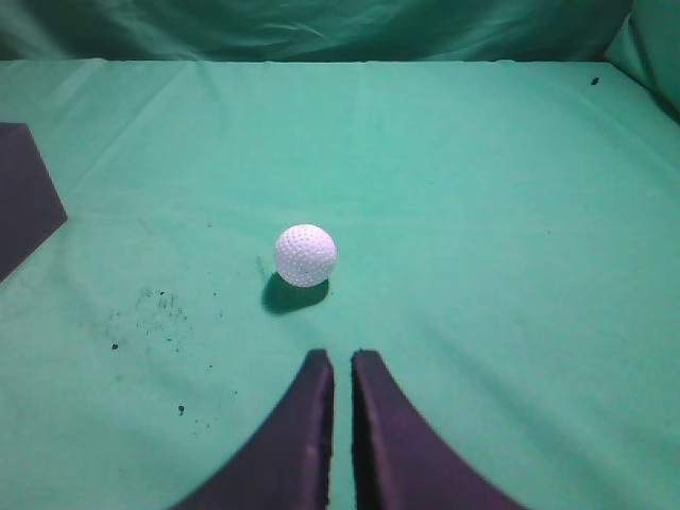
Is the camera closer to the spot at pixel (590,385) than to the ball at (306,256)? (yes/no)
yes
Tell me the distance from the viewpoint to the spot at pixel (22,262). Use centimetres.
That's 37.5 cm.
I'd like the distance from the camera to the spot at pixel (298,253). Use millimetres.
Estimated at 320 mm.
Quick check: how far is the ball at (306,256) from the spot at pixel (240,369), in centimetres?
Estimated: 7.6 cm.
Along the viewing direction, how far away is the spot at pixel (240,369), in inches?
Somewhere near 11.5 in.
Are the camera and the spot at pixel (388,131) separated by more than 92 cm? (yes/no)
no
